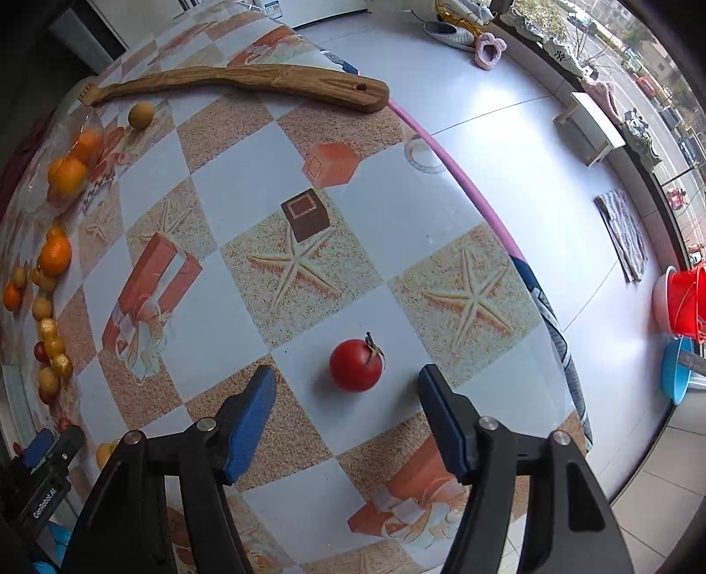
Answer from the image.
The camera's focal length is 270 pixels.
Would you say the red tomato at pixel x=356, y=365 is wider than 1 centimetre?
Yes.
